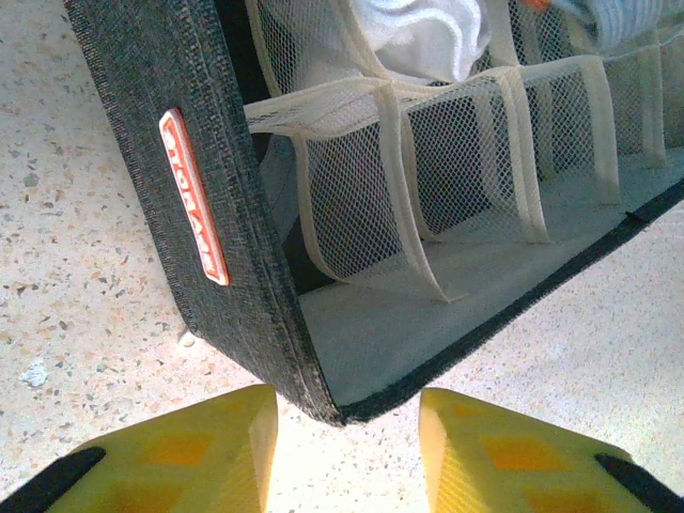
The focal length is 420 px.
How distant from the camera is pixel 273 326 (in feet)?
0.31

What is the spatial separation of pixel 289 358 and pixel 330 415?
1.7 cm

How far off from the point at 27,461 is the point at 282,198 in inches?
5.53

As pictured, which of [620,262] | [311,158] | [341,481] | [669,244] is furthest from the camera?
[669,244]

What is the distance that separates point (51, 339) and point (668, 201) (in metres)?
0.27

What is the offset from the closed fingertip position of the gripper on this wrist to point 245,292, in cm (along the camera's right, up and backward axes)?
(-2.5, 2.5, -0.8)

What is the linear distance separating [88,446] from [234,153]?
2.22 inches

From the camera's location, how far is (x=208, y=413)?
75 millimetres

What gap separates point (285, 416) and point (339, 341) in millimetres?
94

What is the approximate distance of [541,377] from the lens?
0.33 metres

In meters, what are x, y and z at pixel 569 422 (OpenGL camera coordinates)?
(0.198, -0.145, -0.359)

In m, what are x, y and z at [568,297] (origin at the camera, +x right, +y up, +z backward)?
(0.190, -0.035, -0.348)

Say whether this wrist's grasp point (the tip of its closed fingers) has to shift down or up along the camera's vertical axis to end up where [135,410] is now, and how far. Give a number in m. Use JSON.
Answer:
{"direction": "down", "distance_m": 0.030}

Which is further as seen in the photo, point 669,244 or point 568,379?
point 669,244

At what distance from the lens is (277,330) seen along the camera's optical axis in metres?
0.10

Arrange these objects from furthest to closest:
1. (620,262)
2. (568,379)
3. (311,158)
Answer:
(620,262)
(568,379)
(311,158)

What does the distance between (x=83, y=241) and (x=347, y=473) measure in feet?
0.59

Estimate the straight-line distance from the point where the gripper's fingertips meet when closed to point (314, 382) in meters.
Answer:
0.009

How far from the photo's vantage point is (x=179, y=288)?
0.535 ft

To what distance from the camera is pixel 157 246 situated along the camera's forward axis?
0.17m

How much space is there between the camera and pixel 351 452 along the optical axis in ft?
0.76

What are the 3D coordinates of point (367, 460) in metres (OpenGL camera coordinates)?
(0.015, -0.118, -0.239)

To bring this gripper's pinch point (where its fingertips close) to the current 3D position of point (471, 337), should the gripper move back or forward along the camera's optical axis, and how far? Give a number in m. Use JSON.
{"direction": "forward", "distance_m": 0.033}

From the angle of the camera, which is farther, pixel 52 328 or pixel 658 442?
pixel 658 442

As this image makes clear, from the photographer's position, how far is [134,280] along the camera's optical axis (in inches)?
6.65

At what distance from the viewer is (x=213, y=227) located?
0.10m

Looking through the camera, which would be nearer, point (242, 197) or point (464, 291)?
point (242, 197)
